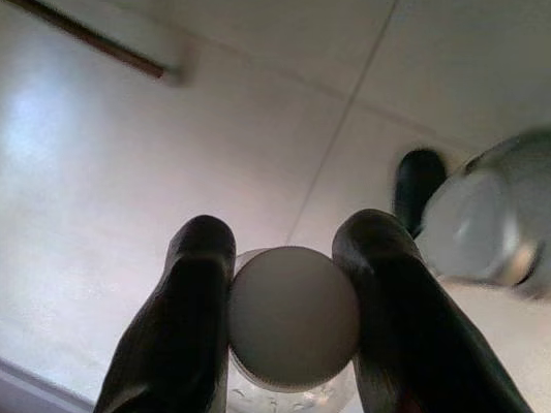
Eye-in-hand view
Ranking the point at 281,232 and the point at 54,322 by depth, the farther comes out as the point at 54,322.
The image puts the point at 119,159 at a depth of 66 centimetres.
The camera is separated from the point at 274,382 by 8 centimetres.
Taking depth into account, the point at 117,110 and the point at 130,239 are 21 centimetres apart.
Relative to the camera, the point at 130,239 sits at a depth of 69 centimetres.
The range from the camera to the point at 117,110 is 65 centimetres.
